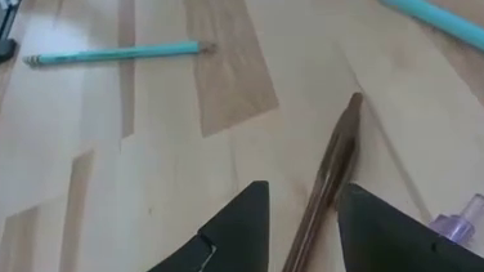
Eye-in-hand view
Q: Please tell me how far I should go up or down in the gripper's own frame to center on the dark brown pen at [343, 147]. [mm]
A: The TCP, moving up or down in gripper coordinates to center on the dark brown pen at [343, 147], needs to go 21 mm down.
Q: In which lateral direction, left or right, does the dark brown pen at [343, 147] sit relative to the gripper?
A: Going by the photo, right.
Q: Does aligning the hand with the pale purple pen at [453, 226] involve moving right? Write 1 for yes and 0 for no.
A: 1
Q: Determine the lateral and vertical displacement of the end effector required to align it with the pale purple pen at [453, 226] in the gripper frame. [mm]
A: Shift 61 mm to the right and 36 mm down.
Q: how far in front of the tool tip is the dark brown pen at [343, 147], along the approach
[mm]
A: Something like 82 mm.
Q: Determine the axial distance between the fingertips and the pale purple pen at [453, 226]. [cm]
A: 4.0 cm in the pointing direction.
